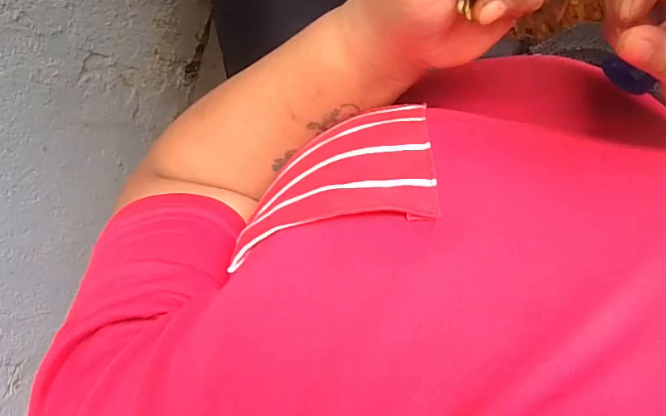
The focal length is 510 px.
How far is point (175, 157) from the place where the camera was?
0.332 m

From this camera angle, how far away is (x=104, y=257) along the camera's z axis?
0.891 ft

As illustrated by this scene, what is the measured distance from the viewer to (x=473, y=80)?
0.315 meters

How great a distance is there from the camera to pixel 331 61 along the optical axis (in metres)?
0.257

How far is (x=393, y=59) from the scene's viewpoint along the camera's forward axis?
0.802ft

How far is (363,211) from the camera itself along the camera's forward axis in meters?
0.218

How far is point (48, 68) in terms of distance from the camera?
0.571 metres

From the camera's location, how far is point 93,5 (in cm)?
61.3

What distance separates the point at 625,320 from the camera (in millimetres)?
178
